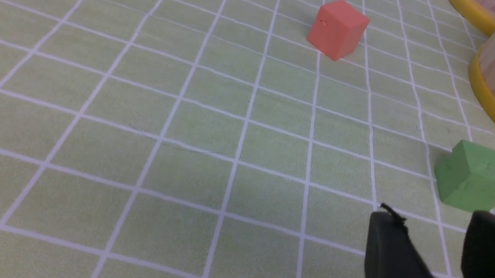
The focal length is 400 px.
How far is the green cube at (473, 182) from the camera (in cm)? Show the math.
Physical size ≈ 4.8 cm
Opposite edges: (464, 210), (485, 146)
Size in pixels = √((485 − 464)² + (210 − 146)²) = 67 px
Distance = focal length × physical size / size in pixels = 400 × 4.8 / 67 = 28.7 cm
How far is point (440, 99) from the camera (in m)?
0.379
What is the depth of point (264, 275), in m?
0.207
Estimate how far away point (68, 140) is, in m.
0.223
